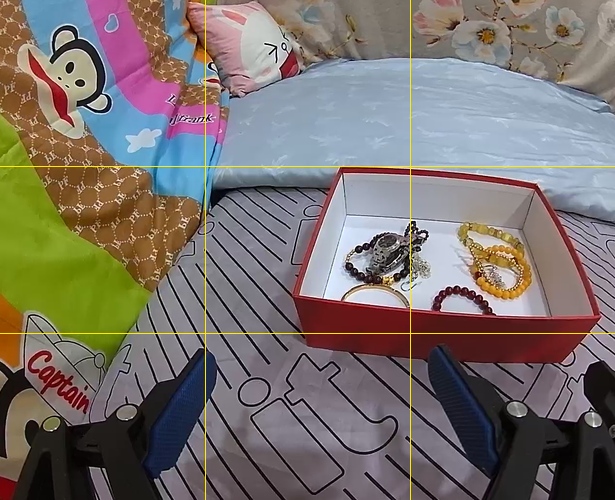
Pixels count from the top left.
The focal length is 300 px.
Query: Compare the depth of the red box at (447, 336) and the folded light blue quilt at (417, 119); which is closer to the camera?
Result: red box
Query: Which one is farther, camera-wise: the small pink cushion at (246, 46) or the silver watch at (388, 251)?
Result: small pink cushion
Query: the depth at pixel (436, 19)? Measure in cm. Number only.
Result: 72.1
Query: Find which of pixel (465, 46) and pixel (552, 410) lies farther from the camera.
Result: pixel (465, 46)
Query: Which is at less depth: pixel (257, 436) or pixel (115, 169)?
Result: pixel (257, 436)
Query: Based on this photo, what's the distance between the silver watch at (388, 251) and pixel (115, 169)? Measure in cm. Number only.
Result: 38.3
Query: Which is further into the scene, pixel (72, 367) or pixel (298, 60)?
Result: pixel (298, 60)
